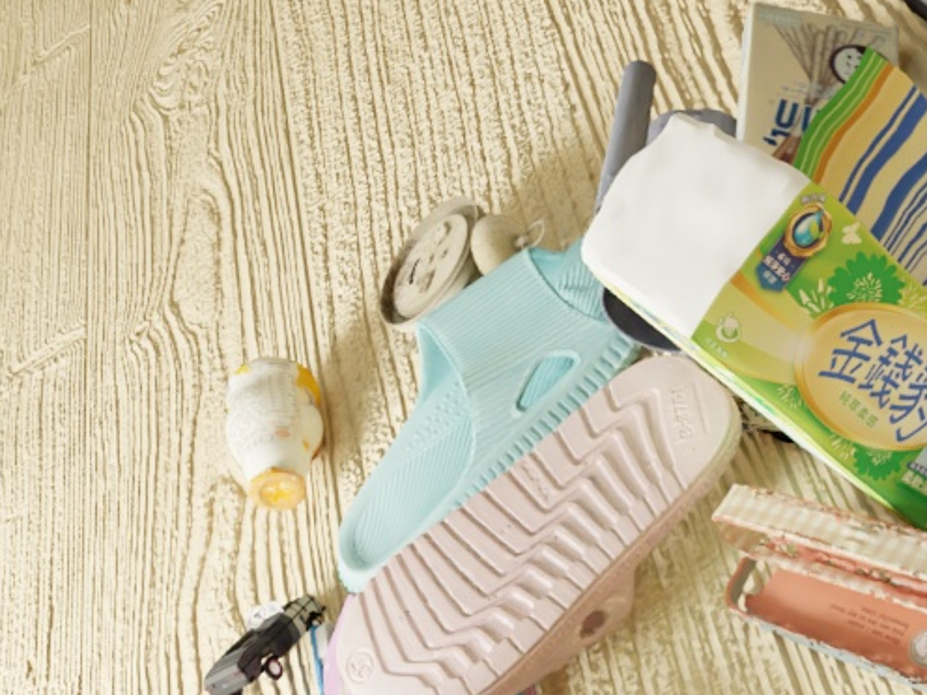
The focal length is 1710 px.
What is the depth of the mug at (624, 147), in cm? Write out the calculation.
Endpoints: (692, 109), (631, 341)
True span: about 12.6 cm
Span in the image = sqrt((692 - 631)^2 + (341 - 109)^2) = 240 px
Distance = focal length * true span / span in the image = 1710 * 12.6 / 240 = 89.8 cm
